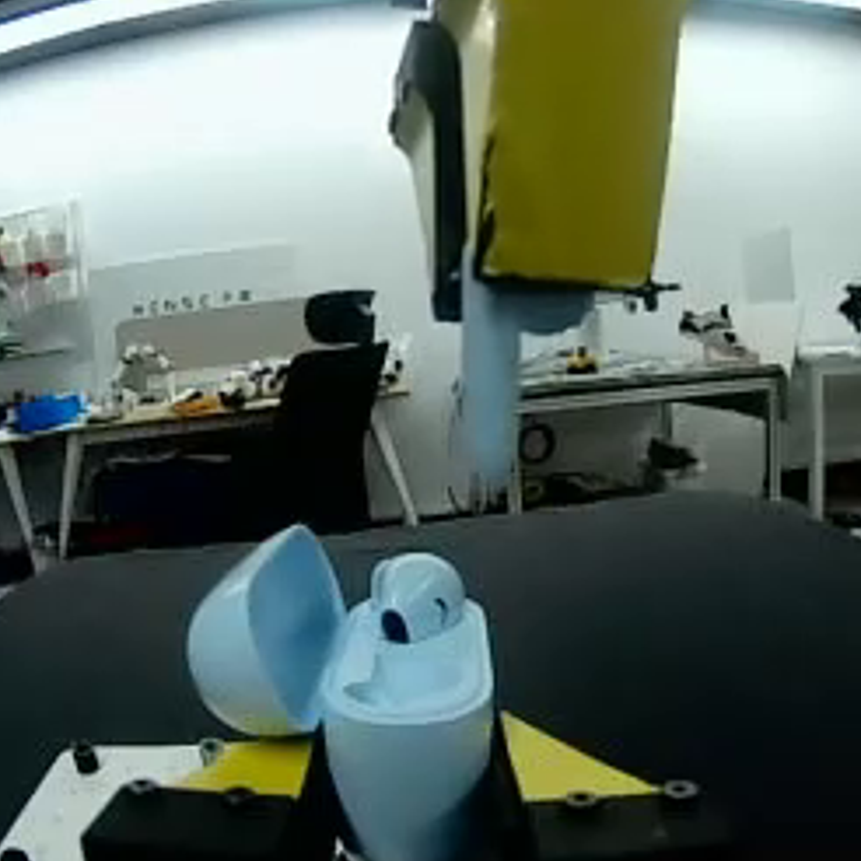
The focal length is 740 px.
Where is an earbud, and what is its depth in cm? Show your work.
Location: (414, 586)
Opposite edges: (377, 609), (460, 581)
Apparent size = √((460 - 377)² + (609 - 581)²) = 88 px
Real size ≈ 1.4 cm
Distance = focal length · real size / apparent size = 740 · 1.4 / 88 = 11.8 cm
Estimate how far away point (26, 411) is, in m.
2.604
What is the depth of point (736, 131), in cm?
293.8
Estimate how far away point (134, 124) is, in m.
2.895
